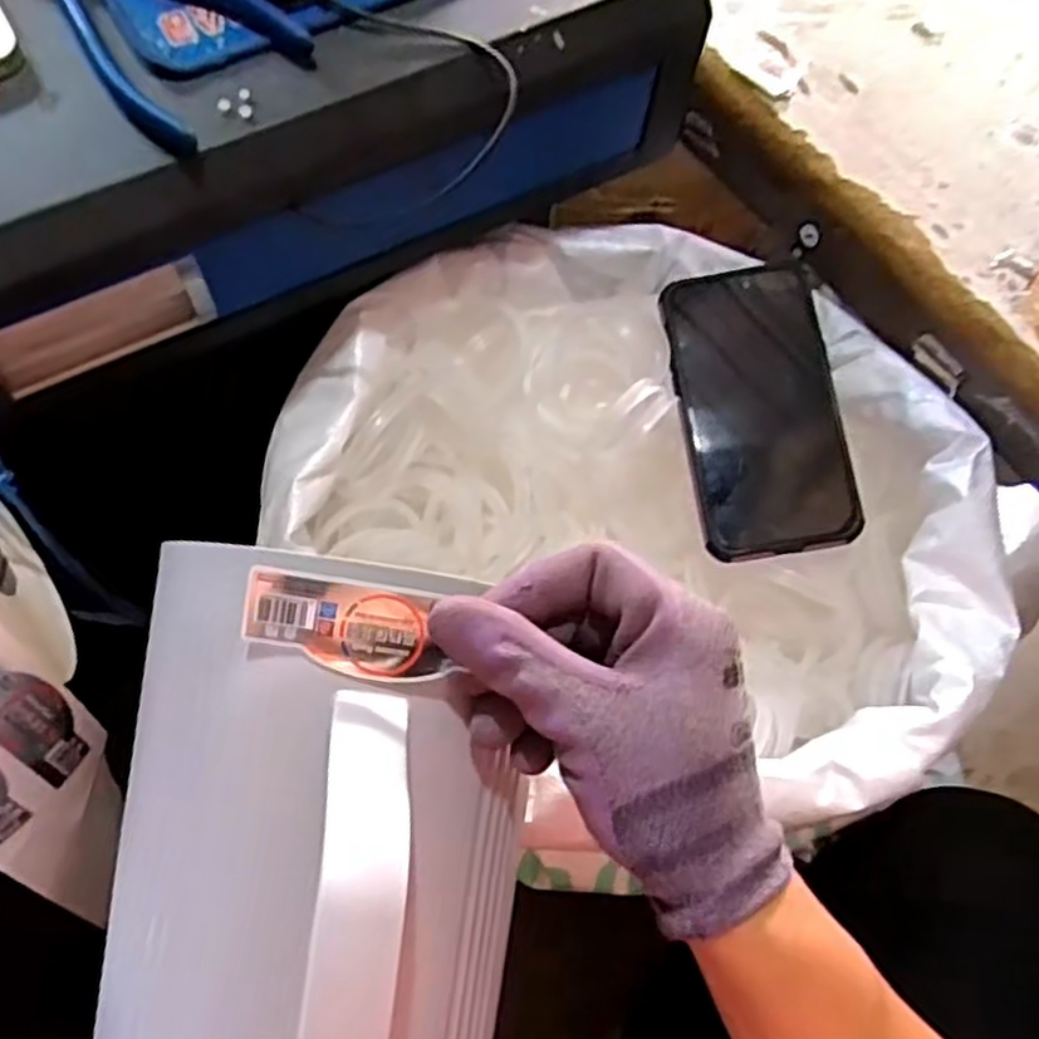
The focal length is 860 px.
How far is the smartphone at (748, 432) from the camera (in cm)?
47.1
